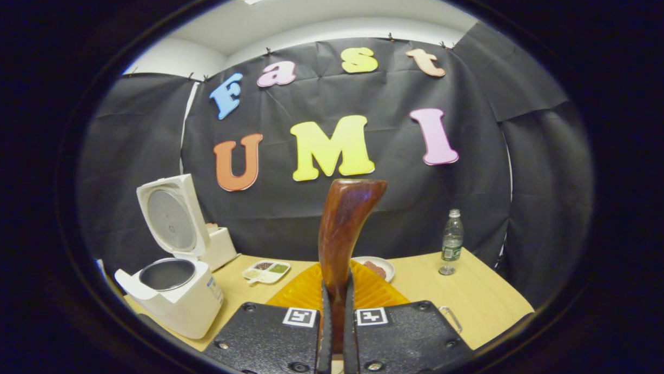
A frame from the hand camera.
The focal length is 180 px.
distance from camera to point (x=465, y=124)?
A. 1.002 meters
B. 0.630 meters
B

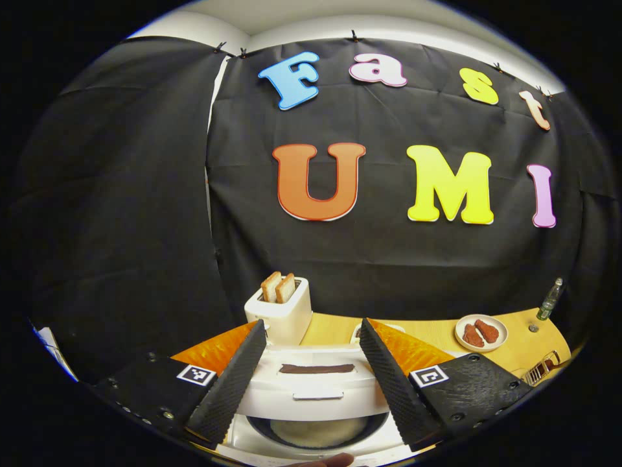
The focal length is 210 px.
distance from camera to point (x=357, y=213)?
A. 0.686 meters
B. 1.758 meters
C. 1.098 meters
A

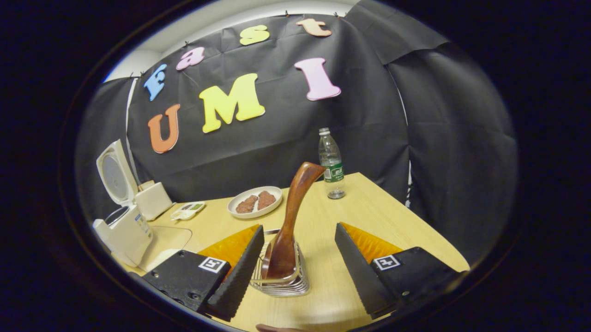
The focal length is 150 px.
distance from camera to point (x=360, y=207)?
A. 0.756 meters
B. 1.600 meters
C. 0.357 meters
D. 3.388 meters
C

